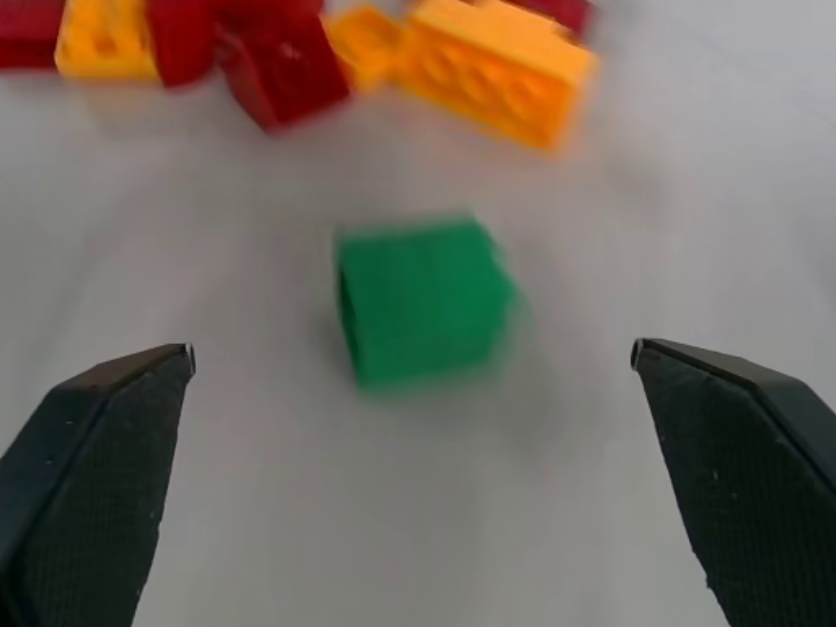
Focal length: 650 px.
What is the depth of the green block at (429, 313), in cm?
16.8
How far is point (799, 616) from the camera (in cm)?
6.4
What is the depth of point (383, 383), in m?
0.166
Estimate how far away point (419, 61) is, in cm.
22.4
